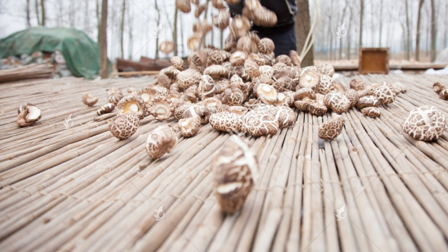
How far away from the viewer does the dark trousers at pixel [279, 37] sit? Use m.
~1.651 m.
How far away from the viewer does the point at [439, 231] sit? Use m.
~0.565 m.
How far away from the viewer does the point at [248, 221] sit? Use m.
~0.598 m.
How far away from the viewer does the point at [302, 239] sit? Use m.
~0.573 m.
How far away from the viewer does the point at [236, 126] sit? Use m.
~0.903 m.
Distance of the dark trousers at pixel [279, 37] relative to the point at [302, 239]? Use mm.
~1244 mm.
